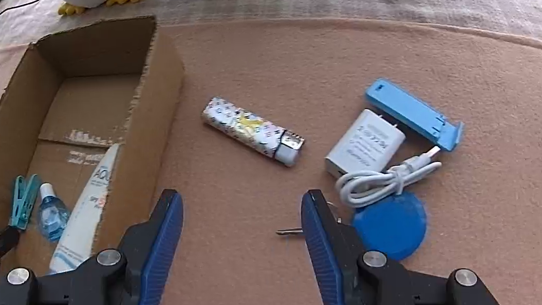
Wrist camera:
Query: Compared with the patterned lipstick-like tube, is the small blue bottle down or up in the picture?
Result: down
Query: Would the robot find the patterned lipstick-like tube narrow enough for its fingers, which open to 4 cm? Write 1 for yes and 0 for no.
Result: 1
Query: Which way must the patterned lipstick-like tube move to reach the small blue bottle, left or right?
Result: left
